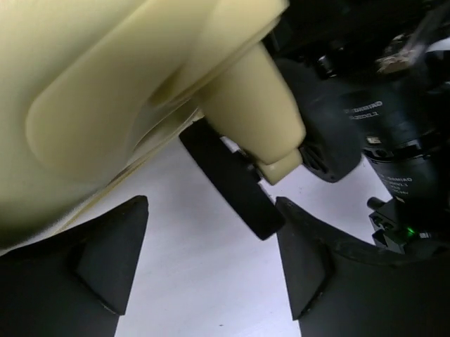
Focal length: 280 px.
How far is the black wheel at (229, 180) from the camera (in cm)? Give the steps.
True size ≈ 1.5 cm
Edge pixels: (218, 190), (248, 166)
Apparent size = √((248 - 218)² + (190 - 166)²) = 38 px
Depth = focal length × true size / apparent size = 280 × 1.5 / 38 = 11.1 cm
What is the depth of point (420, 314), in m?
0.04
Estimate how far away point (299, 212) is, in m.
0.12
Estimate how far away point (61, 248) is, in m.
0.08
